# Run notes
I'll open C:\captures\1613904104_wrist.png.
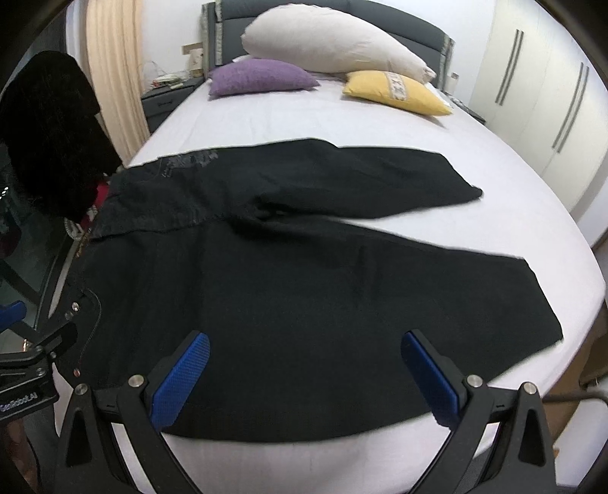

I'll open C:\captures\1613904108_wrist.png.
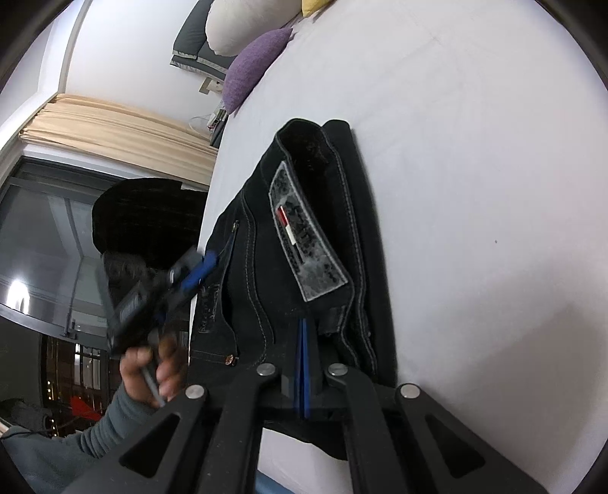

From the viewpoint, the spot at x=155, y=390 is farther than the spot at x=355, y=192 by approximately 6 centimeters.
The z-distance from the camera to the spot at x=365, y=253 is 13 centimeters.
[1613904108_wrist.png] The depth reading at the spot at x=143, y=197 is 99 centimeters.
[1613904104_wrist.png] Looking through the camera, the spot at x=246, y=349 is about 20 centimeters away.
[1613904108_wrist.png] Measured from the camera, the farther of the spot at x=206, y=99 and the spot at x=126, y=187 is the spot at x=206, y=99.
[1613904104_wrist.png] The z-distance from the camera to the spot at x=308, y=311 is 23 centimeters.
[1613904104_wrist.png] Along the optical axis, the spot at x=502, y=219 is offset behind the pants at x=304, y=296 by 13 centimeters.
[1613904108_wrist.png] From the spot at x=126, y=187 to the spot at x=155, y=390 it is 117 centimeters.
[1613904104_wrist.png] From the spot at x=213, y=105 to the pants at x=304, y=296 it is 67 centimeters.
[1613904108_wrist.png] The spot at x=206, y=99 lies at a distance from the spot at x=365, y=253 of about 208 centimeters.
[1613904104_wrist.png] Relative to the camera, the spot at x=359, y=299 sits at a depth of 24 centimeters.
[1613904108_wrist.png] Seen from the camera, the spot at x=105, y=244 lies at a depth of 82 centimeters.
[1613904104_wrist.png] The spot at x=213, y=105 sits 58 centimeters from the camera.
